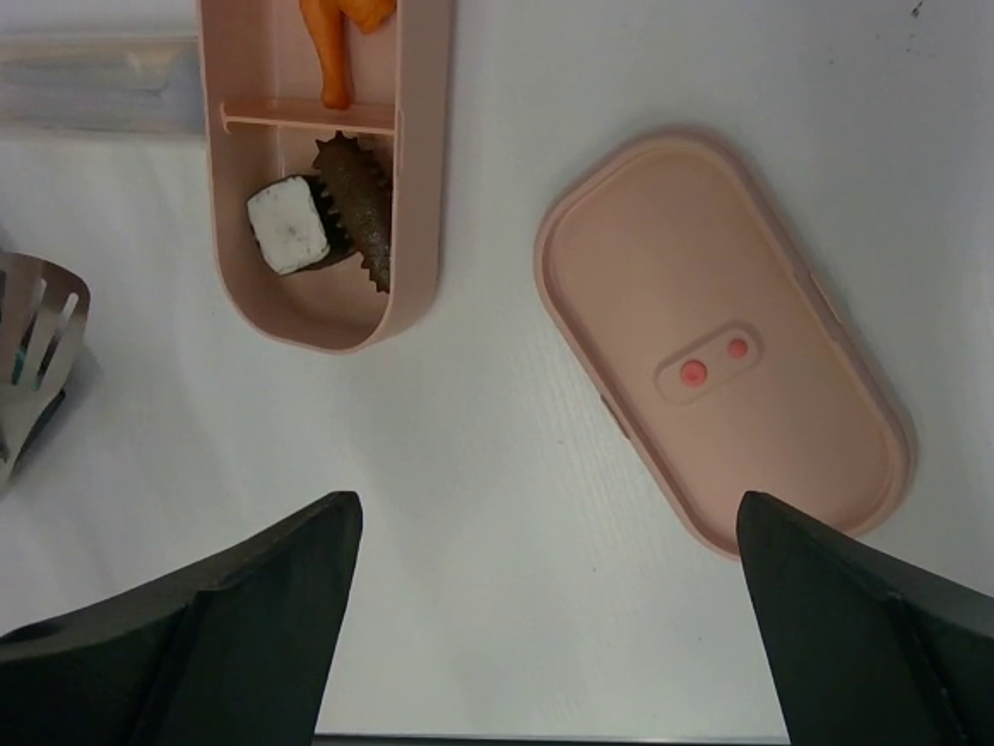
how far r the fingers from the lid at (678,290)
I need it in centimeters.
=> ~15.7 centimeters
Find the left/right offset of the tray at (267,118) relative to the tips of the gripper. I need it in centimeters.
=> Left: 12.5 centimeters
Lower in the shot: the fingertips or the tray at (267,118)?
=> The fingertips
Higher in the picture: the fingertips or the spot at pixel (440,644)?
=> The fingertips
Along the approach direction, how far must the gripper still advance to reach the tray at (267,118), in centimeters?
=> ~21.2 centimeters
